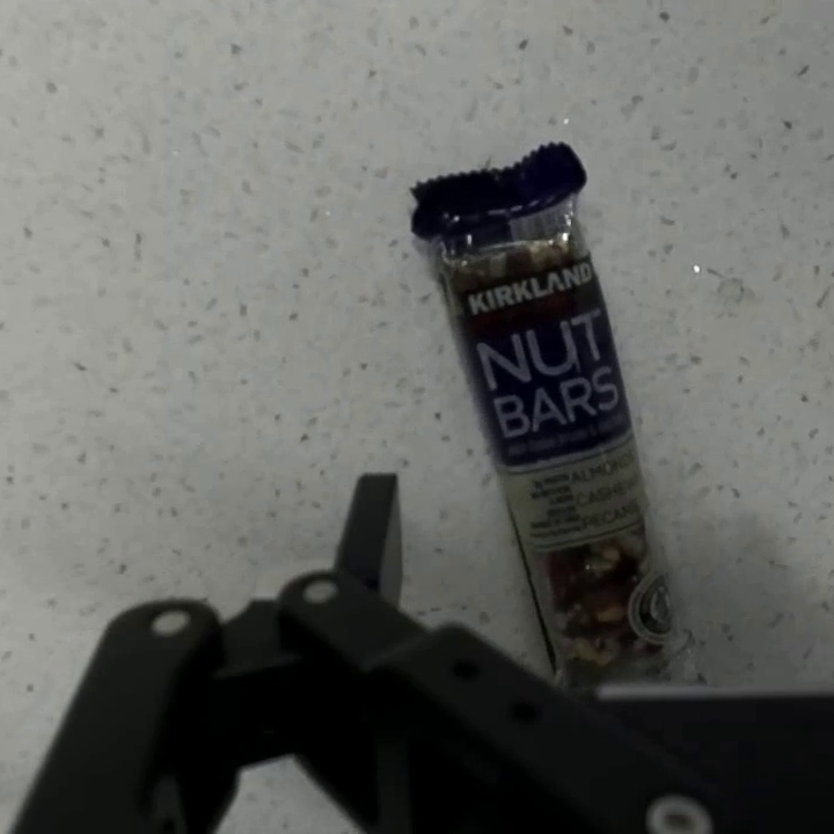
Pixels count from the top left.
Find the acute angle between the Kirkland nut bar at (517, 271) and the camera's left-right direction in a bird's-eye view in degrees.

Roughly 76°

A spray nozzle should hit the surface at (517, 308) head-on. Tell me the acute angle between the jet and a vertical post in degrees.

Roughly 7°

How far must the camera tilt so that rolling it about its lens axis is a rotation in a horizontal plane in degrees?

Roughly 13°

